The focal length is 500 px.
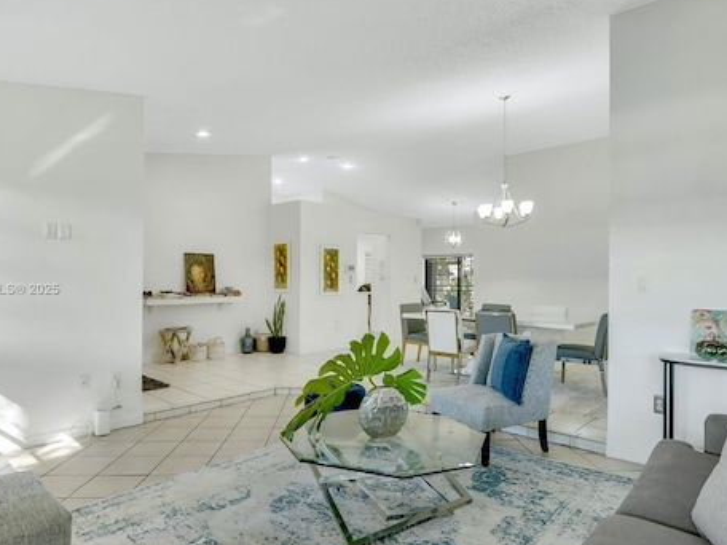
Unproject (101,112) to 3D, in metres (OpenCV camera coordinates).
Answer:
(-2.07, -1.26, 3.97)

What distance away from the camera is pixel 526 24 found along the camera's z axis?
3.31 meters

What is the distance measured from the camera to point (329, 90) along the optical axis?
173 inches

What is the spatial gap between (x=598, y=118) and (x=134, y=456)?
5.63 metres

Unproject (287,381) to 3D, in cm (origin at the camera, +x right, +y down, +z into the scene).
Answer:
(-83, 121, 543)

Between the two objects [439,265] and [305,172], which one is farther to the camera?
[439,265]

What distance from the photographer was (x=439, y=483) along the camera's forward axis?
282cm

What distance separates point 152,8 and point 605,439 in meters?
4.03

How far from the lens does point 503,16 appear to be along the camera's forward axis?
3.18 m

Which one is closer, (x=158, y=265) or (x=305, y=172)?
(x=158, y=265)

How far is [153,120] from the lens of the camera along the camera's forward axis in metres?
5.06

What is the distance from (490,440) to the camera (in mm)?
3522

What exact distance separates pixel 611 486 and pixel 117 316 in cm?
378

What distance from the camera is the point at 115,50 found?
3.34 m

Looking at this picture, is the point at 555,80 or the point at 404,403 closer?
the point at 404,403

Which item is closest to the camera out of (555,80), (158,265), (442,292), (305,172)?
(555,80)

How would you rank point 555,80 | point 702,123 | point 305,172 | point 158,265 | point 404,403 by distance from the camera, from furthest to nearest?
point 305,172 → point 158,265 → point 555,80 → point 702,123 → point 404,403

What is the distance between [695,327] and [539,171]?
4422 mm

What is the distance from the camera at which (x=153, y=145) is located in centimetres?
624

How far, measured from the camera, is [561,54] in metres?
3.82

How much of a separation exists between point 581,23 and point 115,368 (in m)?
4.30

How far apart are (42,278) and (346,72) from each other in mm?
2805

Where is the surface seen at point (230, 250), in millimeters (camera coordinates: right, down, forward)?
(-1955, -308, 7311)
